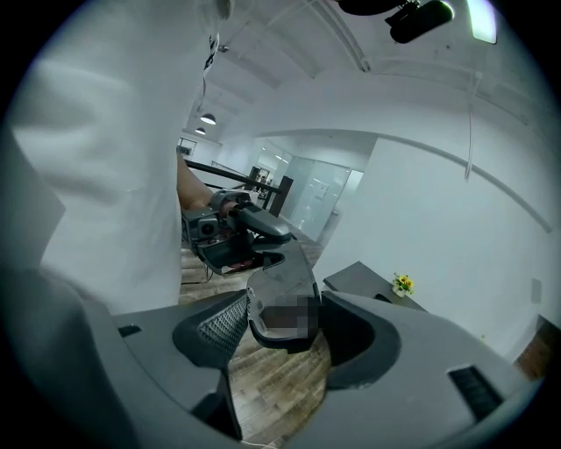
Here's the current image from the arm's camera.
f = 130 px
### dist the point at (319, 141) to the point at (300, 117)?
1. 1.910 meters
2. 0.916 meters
1.

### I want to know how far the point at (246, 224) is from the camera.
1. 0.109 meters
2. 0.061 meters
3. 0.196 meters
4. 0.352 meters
3.

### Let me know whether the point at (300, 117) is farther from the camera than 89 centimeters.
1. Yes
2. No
1.

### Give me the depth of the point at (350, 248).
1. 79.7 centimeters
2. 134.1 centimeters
2.

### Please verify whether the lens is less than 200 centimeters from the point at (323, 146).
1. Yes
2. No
2.

